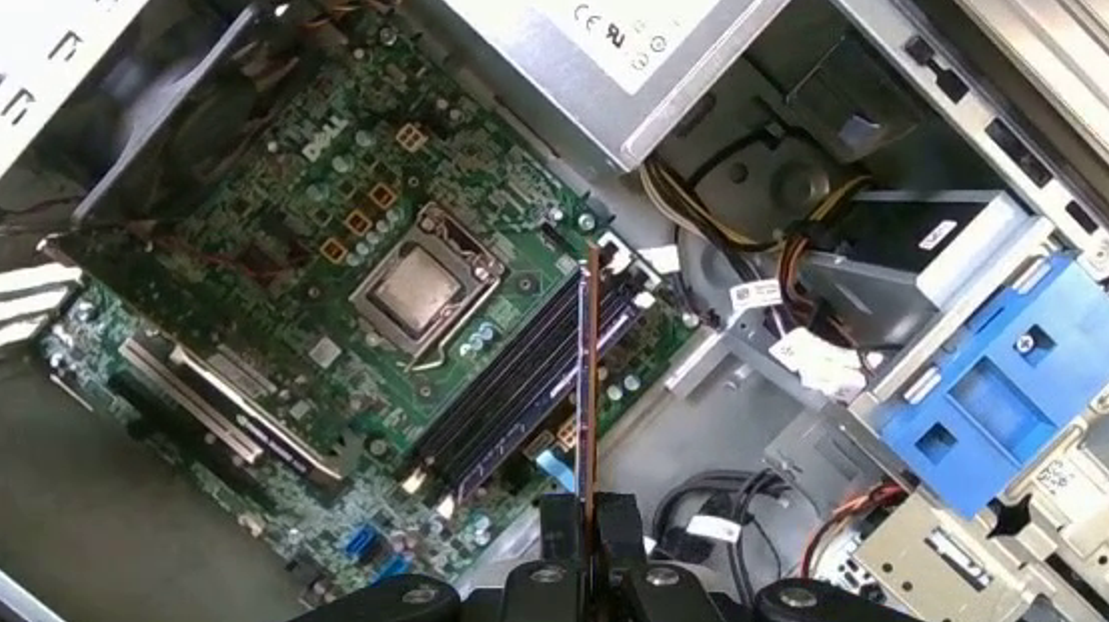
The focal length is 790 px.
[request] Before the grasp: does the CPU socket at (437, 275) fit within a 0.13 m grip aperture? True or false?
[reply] true
